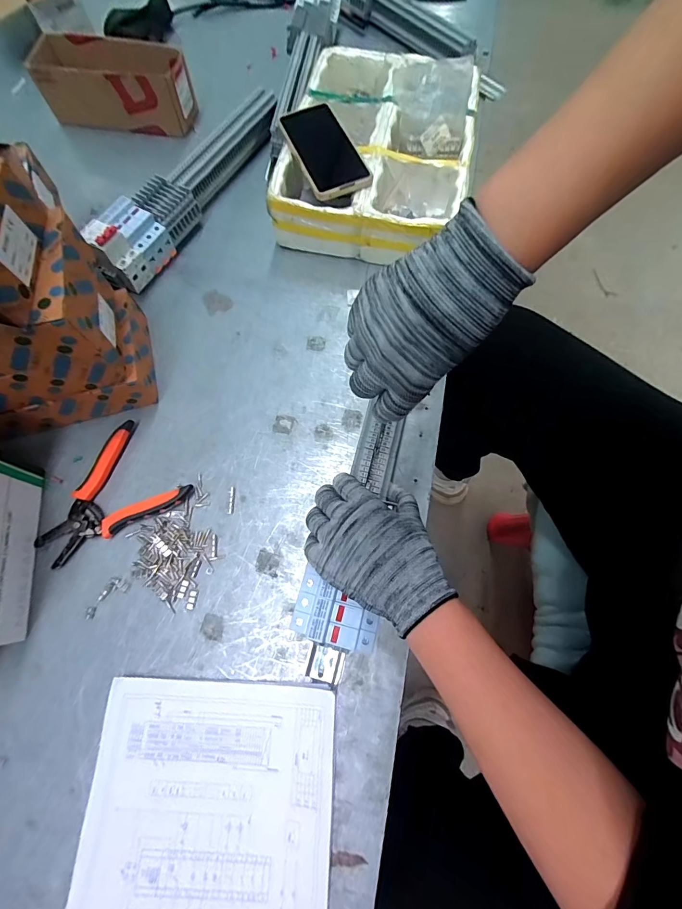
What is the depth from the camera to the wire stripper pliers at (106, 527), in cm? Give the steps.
Opposite edges: (35, 546), (192, 485)
True size across the line of sight ≈ 18.8 cm
Size in the image = √((192 - 35)² + (546 - 485)²) = 168 px
Focal length ≈ 380 px
Distance from the camera = focal length · true size / size in the image = 380 · 18.8 / 168 = 42.5 cm
